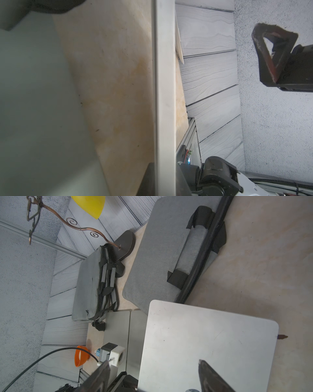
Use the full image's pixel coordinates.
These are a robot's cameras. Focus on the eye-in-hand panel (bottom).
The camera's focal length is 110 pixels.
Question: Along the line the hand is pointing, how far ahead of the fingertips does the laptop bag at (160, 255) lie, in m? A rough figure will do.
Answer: about 0.30 meters

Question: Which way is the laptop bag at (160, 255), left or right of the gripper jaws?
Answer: right

